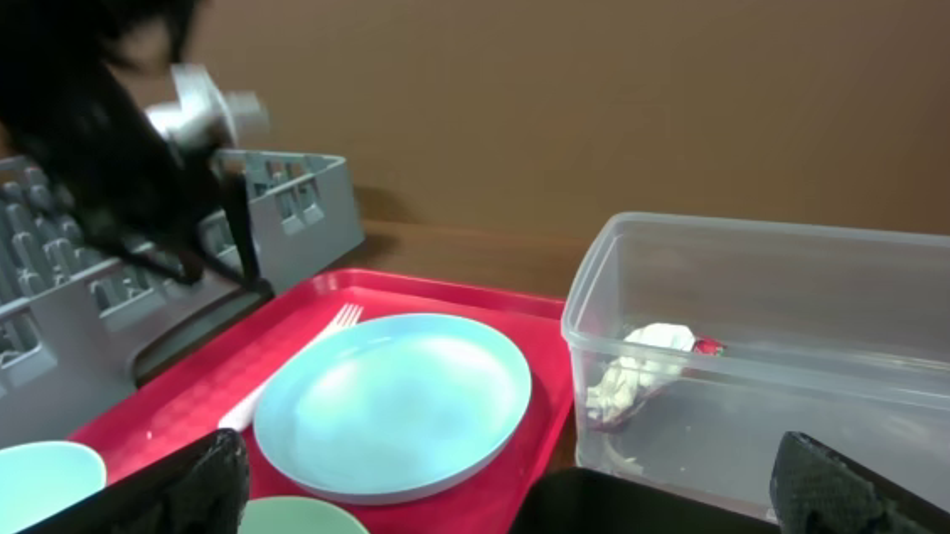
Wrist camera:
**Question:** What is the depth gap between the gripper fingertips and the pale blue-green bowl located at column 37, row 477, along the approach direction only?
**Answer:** 0.144 m

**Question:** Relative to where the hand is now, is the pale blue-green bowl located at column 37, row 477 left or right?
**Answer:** Left

